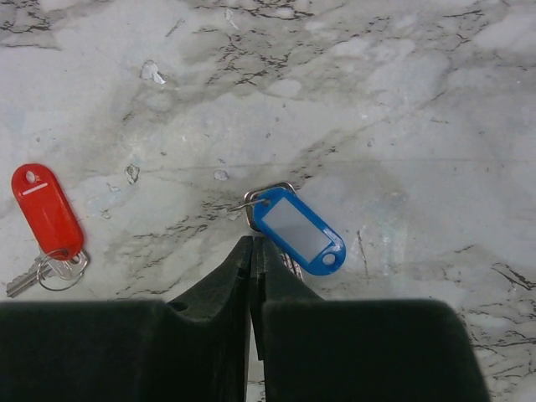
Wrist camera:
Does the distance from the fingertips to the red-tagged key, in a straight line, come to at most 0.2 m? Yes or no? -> Yes.
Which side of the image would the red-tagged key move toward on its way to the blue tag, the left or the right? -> right
